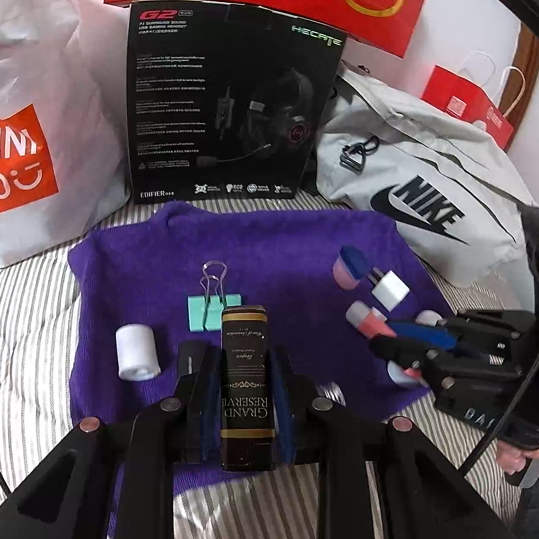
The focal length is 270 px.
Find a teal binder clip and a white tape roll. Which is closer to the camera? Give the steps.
Teal binder clip: at (206, 308), depth ~ 19.9 cm
White tape roll: at (138, 363), depth ~ 15.7 cm
Depths: 15.7 < 19.9
Closer to the camera: white tape roll
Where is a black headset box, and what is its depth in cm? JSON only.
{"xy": [230, 85], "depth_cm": 19.9}
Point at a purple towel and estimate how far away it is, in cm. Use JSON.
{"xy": [136, 273], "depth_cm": 21.6}
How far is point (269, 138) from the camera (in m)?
0.26
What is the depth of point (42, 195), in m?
0.16
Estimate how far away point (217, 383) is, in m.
0.10
